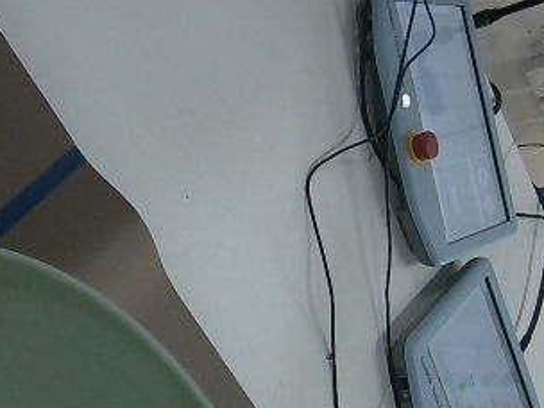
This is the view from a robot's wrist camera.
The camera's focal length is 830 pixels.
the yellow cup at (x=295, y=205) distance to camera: No yellow cup in view.
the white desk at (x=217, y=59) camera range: 69.8 centimeters.
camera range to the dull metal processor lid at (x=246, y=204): Not in frame.
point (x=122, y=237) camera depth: 44.5 centimeters.
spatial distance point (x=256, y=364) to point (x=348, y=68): 33.1 centimeters.
